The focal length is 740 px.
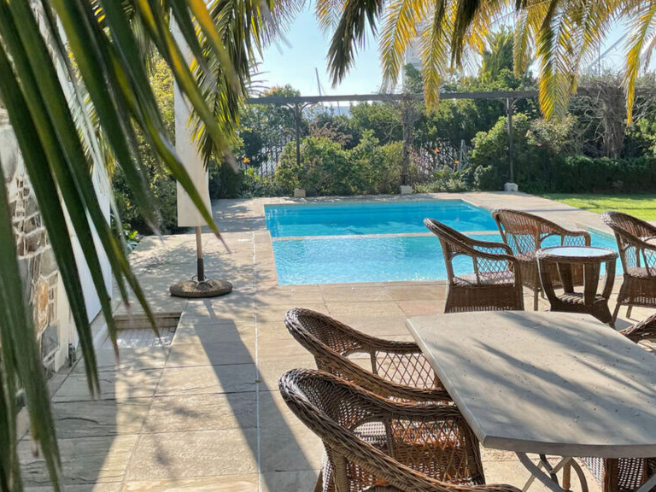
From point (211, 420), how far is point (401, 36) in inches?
183

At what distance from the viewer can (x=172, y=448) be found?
3.41 m

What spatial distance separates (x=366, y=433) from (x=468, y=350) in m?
0.47

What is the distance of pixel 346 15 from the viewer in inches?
207

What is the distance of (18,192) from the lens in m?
4.08

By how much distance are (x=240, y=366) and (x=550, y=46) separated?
450 centimetres

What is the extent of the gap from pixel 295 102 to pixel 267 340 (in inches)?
463

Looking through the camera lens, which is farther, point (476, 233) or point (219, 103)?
point (476, 233)

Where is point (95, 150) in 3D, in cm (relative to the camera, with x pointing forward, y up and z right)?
(88, 11, -28)

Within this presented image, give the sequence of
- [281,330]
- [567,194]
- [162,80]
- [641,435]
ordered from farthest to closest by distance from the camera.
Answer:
[567,194]
[162,80]
[281,330]
[641,435]

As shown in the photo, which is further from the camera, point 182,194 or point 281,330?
point 182,194

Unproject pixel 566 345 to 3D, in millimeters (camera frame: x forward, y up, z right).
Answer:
(2644, -354, 849)

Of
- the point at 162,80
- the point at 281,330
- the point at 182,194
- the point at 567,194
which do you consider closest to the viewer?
the point at 281,330

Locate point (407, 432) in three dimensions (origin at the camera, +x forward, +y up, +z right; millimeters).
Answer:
(2479, -625, 264)

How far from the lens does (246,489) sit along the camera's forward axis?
3.01m

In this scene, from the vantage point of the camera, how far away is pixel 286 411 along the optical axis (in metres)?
3.85

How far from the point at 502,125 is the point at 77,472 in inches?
613

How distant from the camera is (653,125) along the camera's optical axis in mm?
17303

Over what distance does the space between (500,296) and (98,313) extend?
299 cm

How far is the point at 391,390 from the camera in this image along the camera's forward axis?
266cm

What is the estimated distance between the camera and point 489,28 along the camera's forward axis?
7.36 metres

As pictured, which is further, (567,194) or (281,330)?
(567,194)

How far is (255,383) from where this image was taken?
14.0 feet
